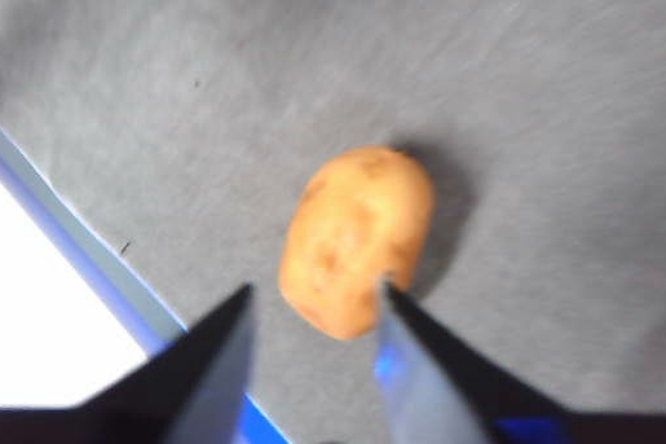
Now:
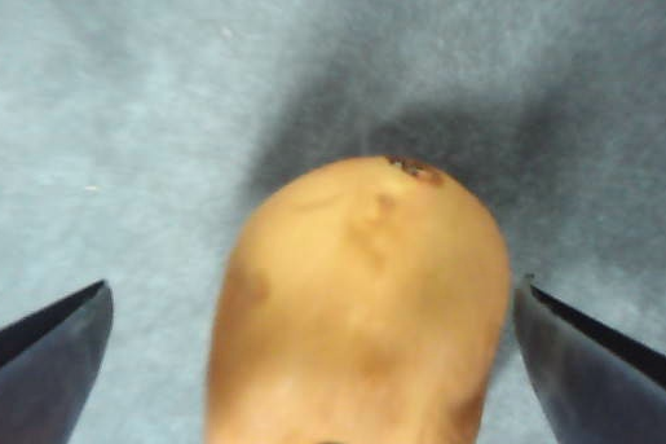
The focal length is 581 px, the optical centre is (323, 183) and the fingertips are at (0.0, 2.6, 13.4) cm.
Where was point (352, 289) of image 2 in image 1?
[359, 184]
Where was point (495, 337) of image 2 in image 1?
[420, 225]
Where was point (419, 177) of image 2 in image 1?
[397, 153]
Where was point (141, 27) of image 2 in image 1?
[288, 87]
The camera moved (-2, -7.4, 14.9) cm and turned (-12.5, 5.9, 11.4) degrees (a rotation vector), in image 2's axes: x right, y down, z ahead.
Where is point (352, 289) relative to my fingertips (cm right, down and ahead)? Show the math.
In image 1: (359, 184)
Lens distortion: small
Without the rotation = (359, 184) rotated by (12.5, -5.9, -11.4) degrees = (286, 55)
Shift in y = 55 - 289 = -234 px
Pixels from centre = 55 - 183 = -128 px
Depth = (focal length * move down - pixels from centre * move ahead) / shift = (581 * (-7.4) - (-128) * 14.9) / (-234) = (-4299.4 - (-1907.2)) / (-234) = -2392.2 / (-234) = 10.2 cm
Right of the camera = (x - centre x) * depth / focal length = (352 - 323) * 10.2 / 581 = 0.5 cm
Down from the camera = (y - centre y) * depth / focal length = (289 - 183) * 10.2 / 581 = 1.9 cm
Offset = (right, down, depth) - fingertips = (0.5, 1.9, 10.2) - (0.0, 2.6, 13.4) = (0.5, -0.7, -3.2) cm
Between the fingers? no
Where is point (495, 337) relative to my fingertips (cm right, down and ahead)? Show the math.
In image 1: (420, 225)
Lens distortion: small
Without the rotation = (420, 225) rotated by (12.5, -5.9, -11.4) degrees = (354, 84)
Shift in y = 84 - 337 = -253 px
Pixels from centre = 84 - 183 = -99 px
Depth = (focal length * move down - pixels from centre * move ahead) / shift = (581 * (-7.4) - (-99) * 14.9) / (-253) = (-4299.4 - (-1475.1)) / (-253) = -2824.3 / (-253) = 11.2 cm
Right of the camera = (x - centre x) * depth / focal length = (495 - 323) * 11.2 / 581 = 3.3 cm
Down from the camera = (y - centre y) * depth / focal length = (337 - 183) * 11.2 / 581 = 3.0 cm
Offset = (right, down, depth) - fingertips = (3.3, 3.0, 11.2) - (0.0, 2.6, 13.4) = (3.3, 0.4, -2.2) cm
Between the fingers? maybe
